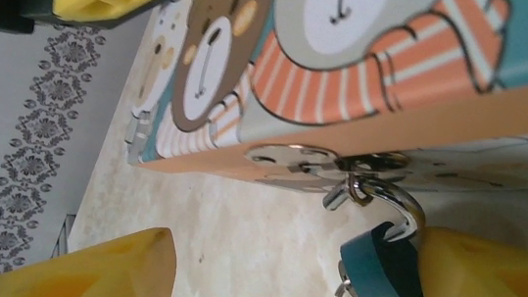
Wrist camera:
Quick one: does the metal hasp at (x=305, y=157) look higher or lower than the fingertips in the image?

The metal hasp at (x=305, y=157) is higher in the image.

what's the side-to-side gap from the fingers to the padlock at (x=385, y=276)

For the padlock at (x=385, y=276): 2cm to the right.

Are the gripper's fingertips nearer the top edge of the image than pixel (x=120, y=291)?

Yes.

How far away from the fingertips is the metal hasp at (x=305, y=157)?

approx 3cm

